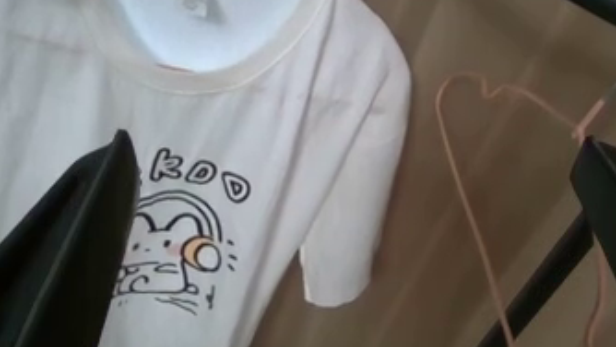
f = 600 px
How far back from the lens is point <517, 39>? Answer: 588 mm
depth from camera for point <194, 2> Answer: 526 mm
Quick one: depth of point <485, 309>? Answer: 720 mm
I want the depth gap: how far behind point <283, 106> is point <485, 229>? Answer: 104 mm
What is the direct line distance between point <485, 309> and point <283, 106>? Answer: 356 mm
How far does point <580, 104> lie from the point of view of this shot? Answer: 569 mm
